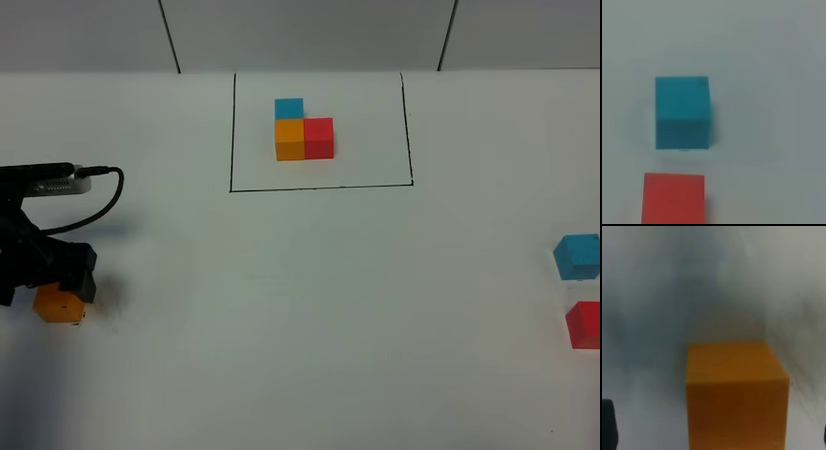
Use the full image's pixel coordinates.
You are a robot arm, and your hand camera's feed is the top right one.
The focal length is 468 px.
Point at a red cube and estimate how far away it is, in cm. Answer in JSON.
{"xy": [674, 214], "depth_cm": 32.9}
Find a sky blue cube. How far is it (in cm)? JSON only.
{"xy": [682, 113], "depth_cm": 38.6}
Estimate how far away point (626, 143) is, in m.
0.41
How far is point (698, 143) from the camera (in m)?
0.41
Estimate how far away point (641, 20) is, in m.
0.53
